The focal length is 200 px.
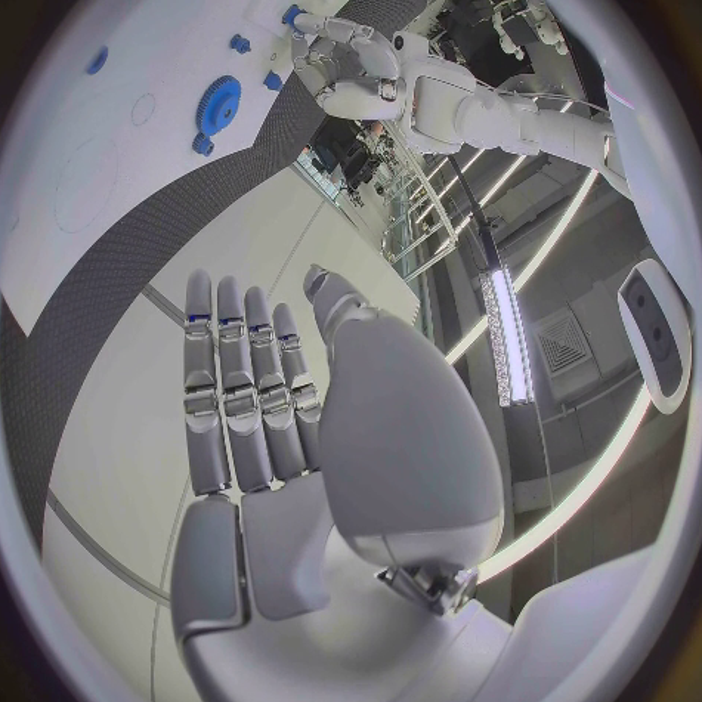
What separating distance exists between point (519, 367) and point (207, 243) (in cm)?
146.8

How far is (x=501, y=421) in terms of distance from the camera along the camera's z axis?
1.73 metres

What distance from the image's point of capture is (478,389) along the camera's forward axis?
2.11 meters

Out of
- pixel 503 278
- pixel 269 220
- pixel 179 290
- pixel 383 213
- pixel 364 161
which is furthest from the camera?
pixel 383 213

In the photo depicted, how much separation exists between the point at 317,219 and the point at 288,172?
0.34m

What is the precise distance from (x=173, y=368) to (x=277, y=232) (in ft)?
2.91

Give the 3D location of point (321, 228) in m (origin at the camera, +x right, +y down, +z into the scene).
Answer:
(-0.195, -0.662, 1.251)

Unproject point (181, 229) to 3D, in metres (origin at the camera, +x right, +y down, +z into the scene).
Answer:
(-0.261, -0.151, 0.221)

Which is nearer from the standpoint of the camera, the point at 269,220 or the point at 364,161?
the point at 269,220

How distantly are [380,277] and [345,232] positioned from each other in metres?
0.36

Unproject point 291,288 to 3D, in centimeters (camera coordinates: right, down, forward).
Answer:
(-37.9, -32.0, 123.6)

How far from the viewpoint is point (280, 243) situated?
1181mm

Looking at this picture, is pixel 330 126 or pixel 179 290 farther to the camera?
pixel 330 126

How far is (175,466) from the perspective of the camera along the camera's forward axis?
0.74m

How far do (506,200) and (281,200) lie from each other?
11.990ft

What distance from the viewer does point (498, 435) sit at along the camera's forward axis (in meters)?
1.71

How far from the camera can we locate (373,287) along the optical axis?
142.1 cm

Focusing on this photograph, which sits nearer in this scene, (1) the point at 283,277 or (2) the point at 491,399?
(1) the point at 283,277

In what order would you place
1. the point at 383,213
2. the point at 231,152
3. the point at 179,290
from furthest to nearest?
the point at 383,213 → the point at 179,290 → the point at 231,152

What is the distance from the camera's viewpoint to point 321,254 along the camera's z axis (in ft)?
4.20

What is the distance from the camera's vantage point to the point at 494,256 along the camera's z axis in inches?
23.08

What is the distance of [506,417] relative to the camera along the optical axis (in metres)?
1.69

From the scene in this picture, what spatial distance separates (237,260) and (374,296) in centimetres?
93.2
